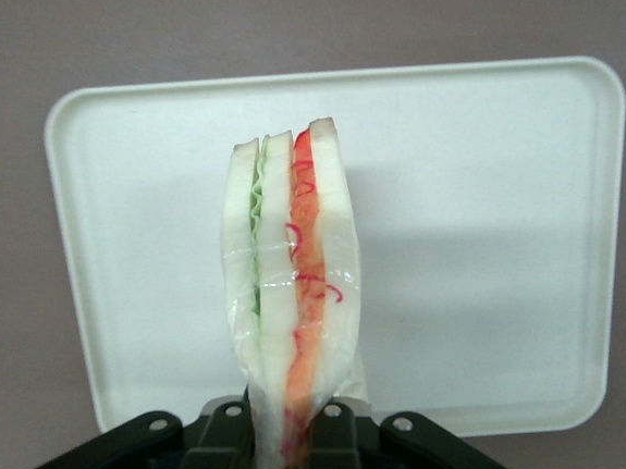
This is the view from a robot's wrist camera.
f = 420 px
Where in the image can you see the tray? If something is missing from the image, reply 'not visible'. (499, 193)
Give the pixel coordinates of a sandwich. If something is missing from the image, reply 'not visible'. (291, 303)
